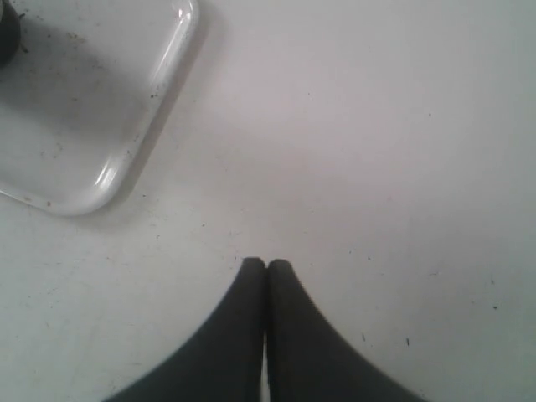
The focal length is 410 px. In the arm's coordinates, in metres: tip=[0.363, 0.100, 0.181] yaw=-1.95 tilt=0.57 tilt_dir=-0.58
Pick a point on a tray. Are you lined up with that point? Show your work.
Tray: at (85, 84)
Where the gripper would land: (227, 277)
Gap right in the picture ≈ -0.107 m
Gap up in the picture ≈ 0.133 m
Picture right, in the arm's axes = (cos(yaw), sin(yaw)) = (cos(-1.95), sin(-1.95)) = (-0.370, -0.929)
Picture up, in the arm's axes = (-sin(yaw), cos(yaw)) = (0.929, -0.370)
Move = gap right · picture right + gap up · picture up = -0.107 · (-0.370, -0.929) + 0.133 · (0.929, -0.370) = (0.163, 0.050) m
Goal = tip + move = (0.363, 0.100) + (0.163, 0.050) = (0.526, 0.150) m
Distance to move = √(0.163² + 0.050²) = 0.170 m
Lined up (within 0.02 m)? 0.170 ≥ 0.02, so no
